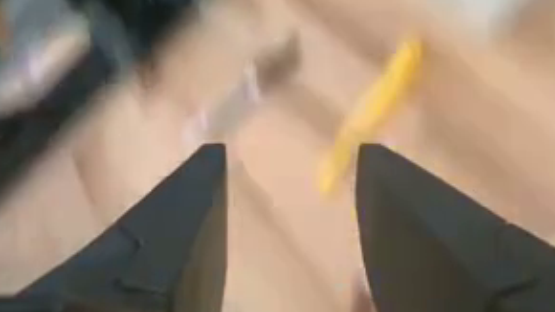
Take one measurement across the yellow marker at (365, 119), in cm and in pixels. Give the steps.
True size ≈ 13.0 cm
Edge pixels: (319, 183), (421, 44)
Size in pixels = sqrt((421 - 319)^2 + (183 - 44)^2) = 172 px
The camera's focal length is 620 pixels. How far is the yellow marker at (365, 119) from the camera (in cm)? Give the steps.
Depth = focal length * true size / size in pixels = 620 * 13.0 / 172 = 46.9 cm
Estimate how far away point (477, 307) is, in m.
0.064
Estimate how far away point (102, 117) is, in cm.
66.0
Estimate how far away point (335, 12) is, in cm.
54.9
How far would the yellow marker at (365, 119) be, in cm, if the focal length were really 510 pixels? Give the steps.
Depth = focal length * true size / size in pixels = 510 * 13.0 / 172 = 38.5 cm
